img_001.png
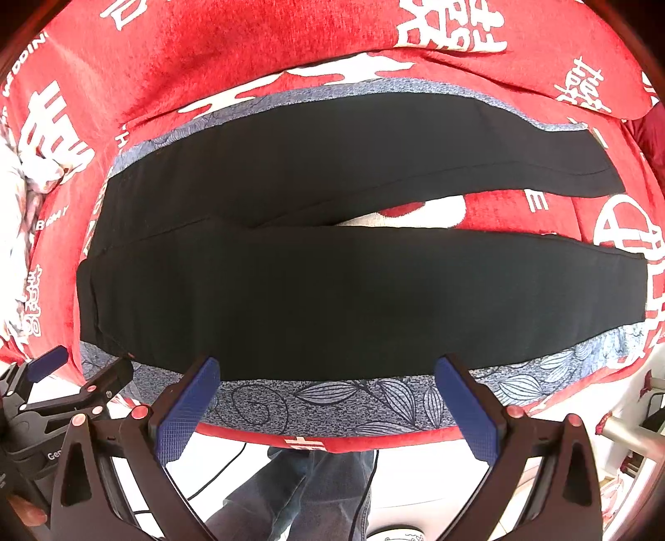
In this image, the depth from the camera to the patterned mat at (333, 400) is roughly 19.0 cm.
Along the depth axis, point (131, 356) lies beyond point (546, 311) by 3.1 cm.
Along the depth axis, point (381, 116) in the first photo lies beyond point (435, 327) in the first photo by 4.0 cm.
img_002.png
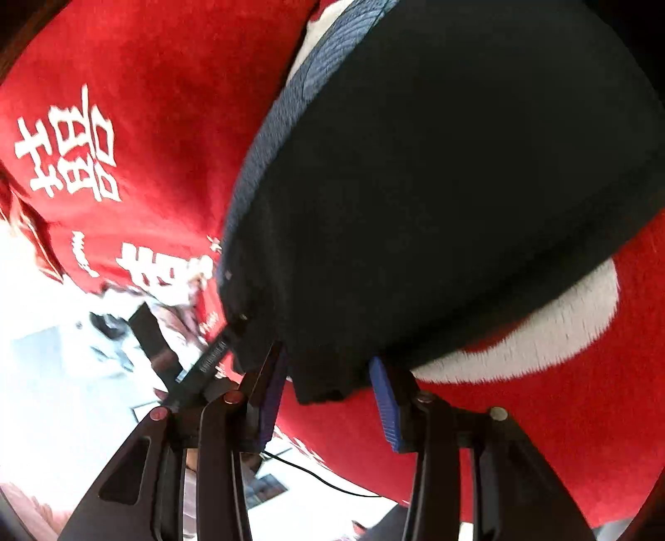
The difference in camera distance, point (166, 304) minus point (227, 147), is 44.9 cm.
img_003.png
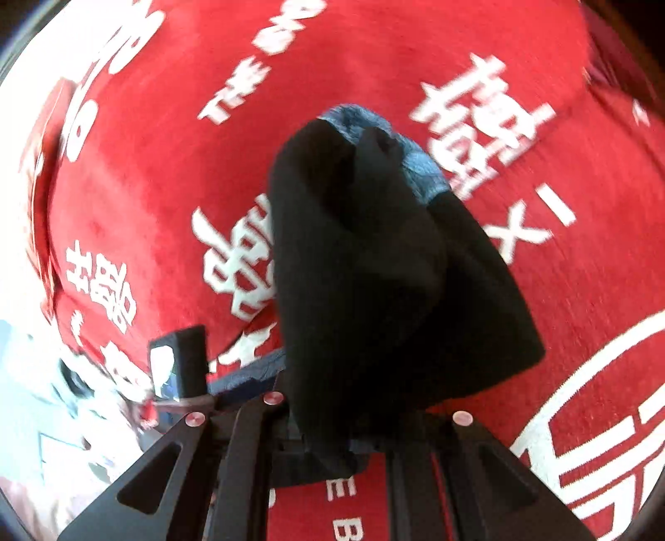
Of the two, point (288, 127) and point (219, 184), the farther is point (219, 184).
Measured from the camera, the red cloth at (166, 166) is 26.0 cm away.
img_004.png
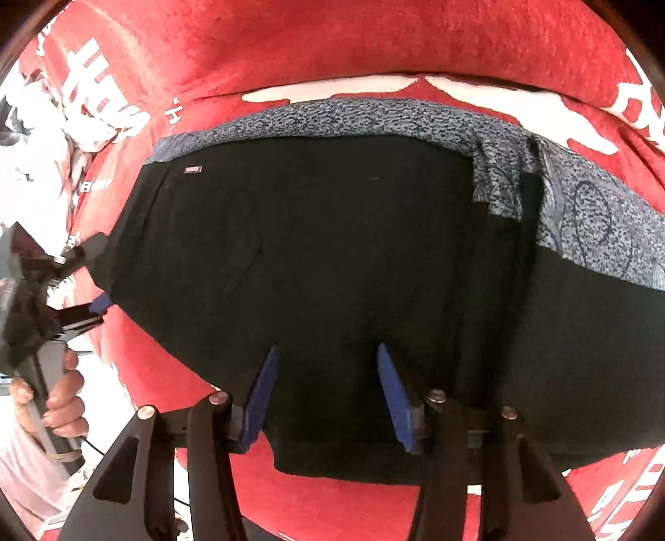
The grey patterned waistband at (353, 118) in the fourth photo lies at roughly 12.9 cm from the camera.
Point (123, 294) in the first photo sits 21.0 cm from the camera.
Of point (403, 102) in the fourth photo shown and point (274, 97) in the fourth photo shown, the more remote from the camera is point (274, 97) in the fourth photo shown.
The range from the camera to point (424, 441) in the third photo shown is 6.0 cm.
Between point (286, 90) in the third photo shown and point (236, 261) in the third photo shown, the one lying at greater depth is point (236, 261) in the third photo shown.
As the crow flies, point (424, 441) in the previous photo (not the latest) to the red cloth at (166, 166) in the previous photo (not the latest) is 36.7 cm.
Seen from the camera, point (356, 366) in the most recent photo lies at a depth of 12.6 cm.
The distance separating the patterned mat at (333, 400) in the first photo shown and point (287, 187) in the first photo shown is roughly 18.1 cm.
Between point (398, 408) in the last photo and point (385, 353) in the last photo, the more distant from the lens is point (385, 353) in the last photo.
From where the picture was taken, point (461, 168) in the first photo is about 20.8 cm away.
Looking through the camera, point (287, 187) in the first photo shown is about 21.1 cm away.
